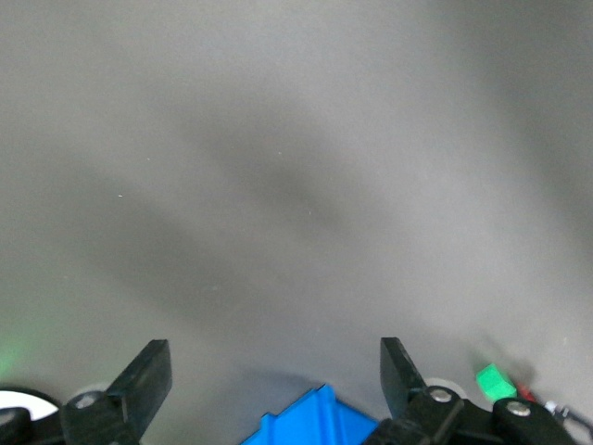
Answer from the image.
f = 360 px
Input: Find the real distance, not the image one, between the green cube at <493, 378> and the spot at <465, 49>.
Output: 47.6 centimeters
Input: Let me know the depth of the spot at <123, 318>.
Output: 48.4 centimeters
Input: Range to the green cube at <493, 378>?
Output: 54.9 centimeters
